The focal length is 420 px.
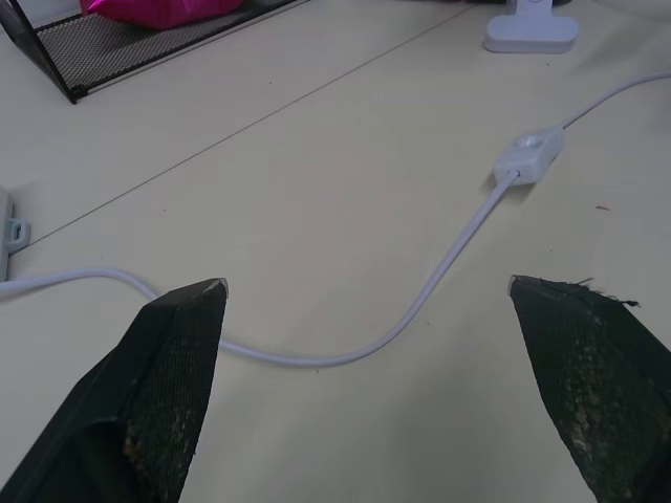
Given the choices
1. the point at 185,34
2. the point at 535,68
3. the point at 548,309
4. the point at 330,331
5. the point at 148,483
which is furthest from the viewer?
the point at 185,34

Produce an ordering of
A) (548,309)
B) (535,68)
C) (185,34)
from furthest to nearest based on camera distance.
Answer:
(185,34), (535,68), (548,309)

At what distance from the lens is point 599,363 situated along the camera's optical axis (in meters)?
0.069

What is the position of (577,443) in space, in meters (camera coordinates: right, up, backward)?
(0.045, -0.035, -0.075)

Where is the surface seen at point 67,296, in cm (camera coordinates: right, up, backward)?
(-15.1, -2.4, -23.1)

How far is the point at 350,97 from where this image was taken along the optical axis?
1.069 ft

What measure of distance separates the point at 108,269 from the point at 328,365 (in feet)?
0.468

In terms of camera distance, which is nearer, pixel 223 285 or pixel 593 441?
pixel 593 441

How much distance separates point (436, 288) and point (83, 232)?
0.705 ft

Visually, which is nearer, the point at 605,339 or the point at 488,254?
the point at 605,339

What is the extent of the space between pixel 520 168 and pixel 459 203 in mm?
37

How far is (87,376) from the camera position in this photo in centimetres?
6.1

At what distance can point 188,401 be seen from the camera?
0.249 feet

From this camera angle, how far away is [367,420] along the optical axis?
14.9 cm

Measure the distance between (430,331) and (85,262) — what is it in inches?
7.80

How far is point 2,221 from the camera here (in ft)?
0.887

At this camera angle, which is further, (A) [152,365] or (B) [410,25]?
(B) [410,25]

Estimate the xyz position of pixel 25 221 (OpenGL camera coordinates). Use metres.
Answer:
(-0.203, 0.021, -0.268)

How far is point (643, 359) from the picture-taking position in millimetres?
62

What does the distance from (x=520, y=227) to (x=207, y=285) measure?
0.181 m

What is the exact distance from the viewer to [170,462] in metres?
0.067

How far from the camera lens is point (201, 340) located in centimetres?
8.4

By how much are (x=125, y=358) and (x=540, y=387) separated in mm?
82
